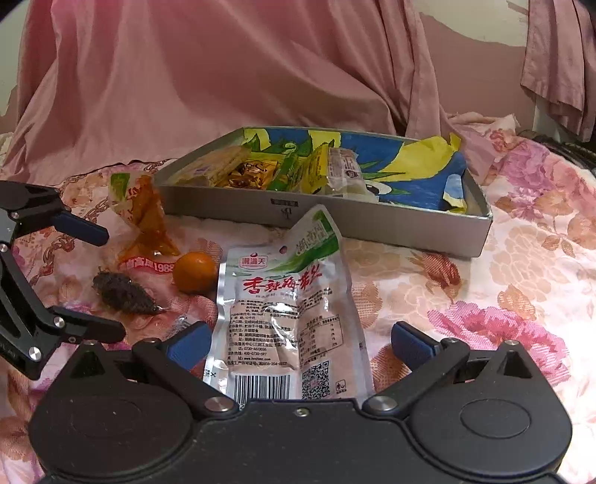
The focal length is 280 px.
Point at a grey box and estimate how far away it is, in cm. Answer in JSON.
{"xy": [456, 234], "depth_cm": 18.6}
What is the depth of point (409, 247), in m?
0.207
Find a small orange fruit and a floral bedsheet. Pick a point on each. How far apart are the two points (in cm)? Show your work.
Small orange fruit: pixel (195, 269), depth ≈ 18.2 cm
Floral bedsheet: pixel (528, 289), depth ≈ 17.0 cm
Gap in the image plane ≈ 25.9 cm
Depth gap = 18.2 − 17.0 = 1.2 cm
Straight-line distance = √(gap in the image plane² + depth gap²) = √(25.9² + 1.2²) = 25.9 cm
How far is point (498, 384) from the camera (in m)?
0.051
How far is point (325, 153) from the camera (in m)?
0.271
